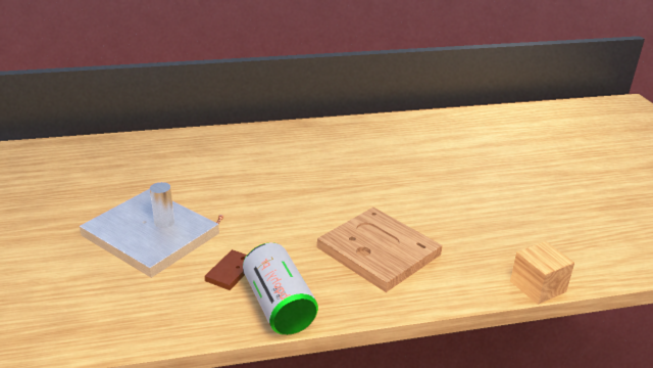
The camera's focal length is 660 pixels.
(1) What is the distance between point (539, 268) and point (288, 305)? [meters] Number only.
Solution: 0.346
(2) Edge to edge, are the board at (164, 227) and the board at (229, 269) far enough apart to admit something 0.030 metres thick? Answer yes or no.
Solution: Yes.
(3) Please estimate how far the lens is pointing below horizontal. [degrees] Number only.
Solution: 32
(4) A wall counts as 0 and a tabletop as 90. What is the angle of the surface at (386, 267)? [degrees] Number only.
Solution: 90
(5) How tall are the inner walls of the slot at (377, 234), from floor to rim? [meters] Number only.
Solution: 0.004
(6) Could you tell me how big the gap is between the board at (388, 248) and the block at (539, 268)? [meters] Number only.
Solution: 0.109
